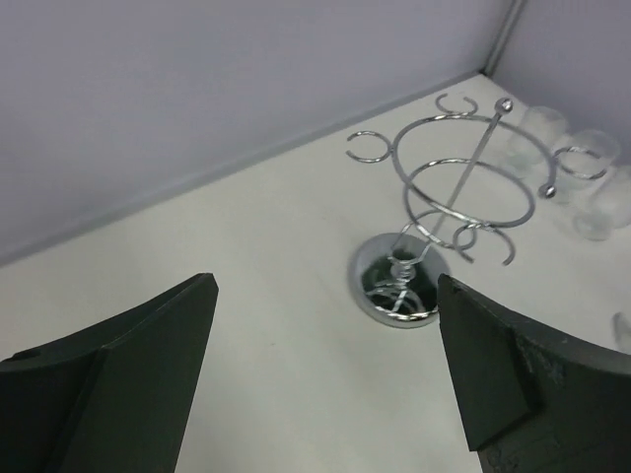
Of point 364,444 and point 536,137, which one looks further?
point 536,137

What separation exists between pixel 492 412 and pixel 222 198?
22.77 inches

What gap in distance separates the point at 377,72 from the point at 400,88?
0.096 m

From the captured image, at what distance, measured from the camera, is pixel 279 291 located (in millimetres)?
537

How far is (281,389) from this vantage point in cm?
46.1

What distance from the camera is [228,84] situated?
56.7 centimetres

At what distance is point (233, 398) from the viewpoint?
17.77 inches

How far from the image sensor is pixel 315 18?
56.8 centimetres

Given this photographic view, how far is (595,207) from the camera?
0.658 m

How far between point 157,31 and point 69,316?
378 mm

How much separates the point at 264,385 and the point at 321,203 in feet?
0.977

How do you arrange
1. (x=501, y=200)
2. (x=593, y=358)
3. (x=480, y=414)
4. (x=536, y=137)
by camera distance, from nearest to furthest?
(x=593, y=358), (x=480, y=414), (x=536, y=137), (x=501, y=200)

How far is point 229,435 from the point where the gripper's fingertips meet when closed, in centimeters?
36.1

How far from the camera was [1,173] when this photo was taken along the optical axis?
0.473m

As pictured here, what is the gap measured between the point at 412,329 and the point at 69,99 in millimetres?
516

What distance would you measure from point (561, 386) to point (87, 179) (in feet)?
2.030

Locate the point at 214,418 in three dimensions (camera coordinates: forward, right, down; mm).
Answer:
(438, -122, 208)

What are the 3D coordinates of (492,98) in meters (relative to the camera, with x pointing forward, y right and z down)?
(0.825, 0.371, -0.301)

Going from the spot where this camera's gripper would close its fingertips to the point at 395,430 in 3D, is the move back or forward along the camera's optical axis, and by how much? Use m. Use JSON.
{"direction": "forward", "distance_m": 0.292}

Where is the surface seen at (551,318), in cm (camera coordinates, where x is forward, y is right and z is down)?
(53.3, 32.3, 11.4)

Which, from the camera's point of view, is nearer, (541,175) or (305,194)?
(305,194)

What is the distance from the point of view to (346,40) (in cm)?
63.2

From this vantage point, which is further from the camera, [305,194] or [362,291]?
[305,194]

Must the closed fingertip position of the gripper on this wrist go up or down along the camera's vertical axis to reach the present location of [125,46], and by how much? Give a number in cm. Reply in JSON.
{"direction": "up", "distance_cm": 24.4}

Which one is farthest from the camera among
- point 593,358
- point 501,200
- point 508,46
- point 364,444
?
point 508,46

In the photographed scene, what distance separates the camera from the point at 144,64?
0.478 meters

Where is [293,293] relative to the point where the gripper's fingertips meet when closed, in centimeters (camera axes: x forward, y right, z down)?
(38.7, -3.9, 5.9)
